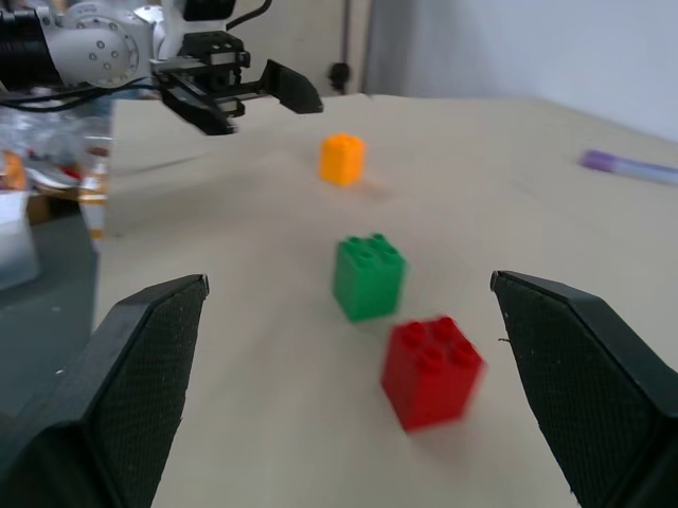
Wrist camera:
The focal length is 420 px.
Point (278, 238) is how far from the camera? 311 millimeters
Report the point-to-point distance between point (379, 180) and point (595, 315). 361 millimeters
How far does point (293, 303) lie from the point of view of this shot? 252 millimeters
